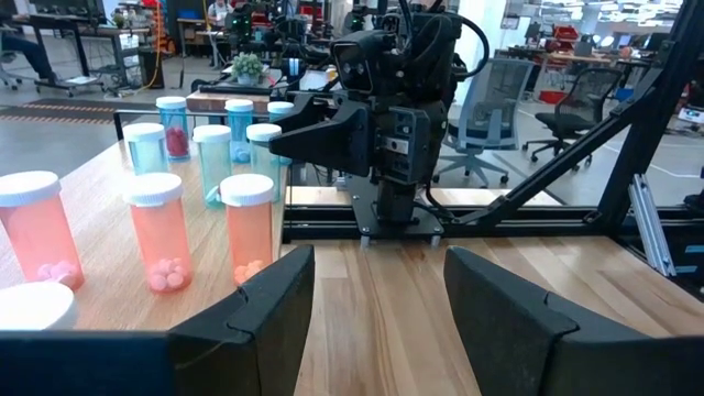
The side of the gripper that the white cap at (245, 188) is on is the left.
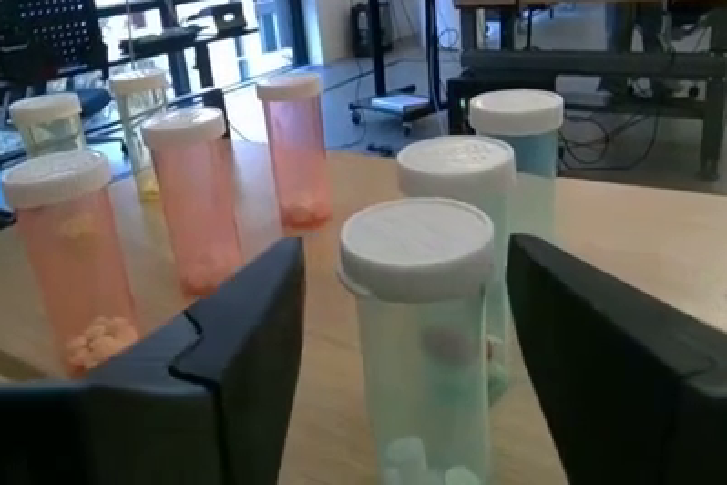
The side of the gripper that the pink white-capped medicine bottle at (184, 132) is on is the left.
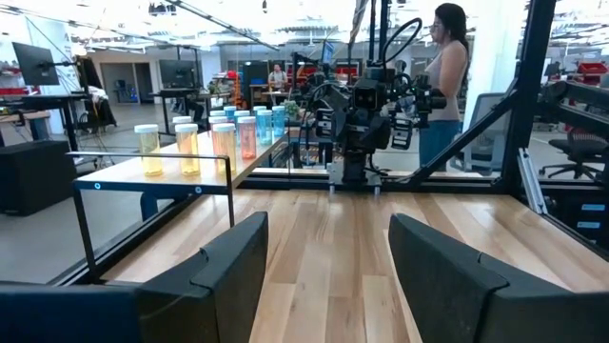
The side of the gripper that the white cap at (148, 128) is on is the left.
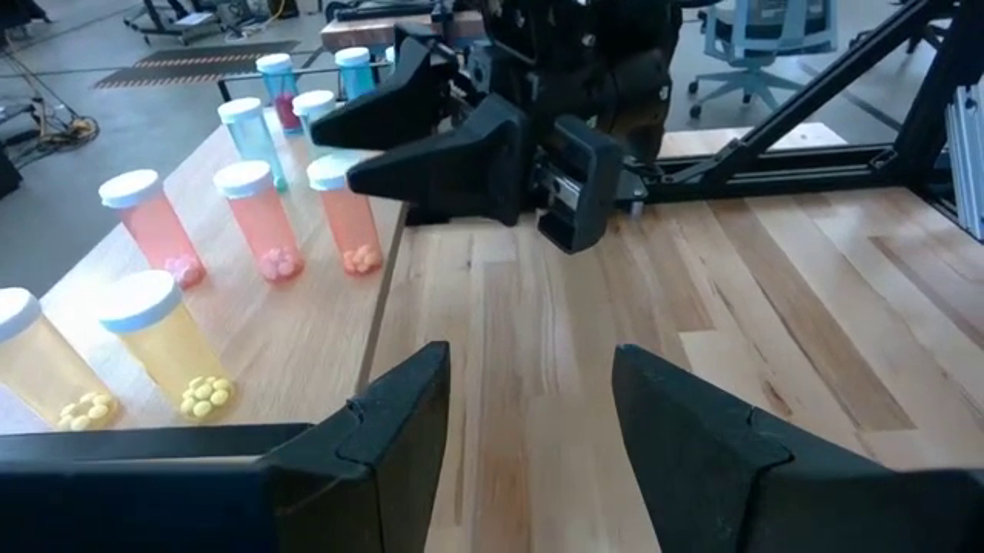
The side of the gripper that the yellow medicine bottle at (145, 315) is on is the left.
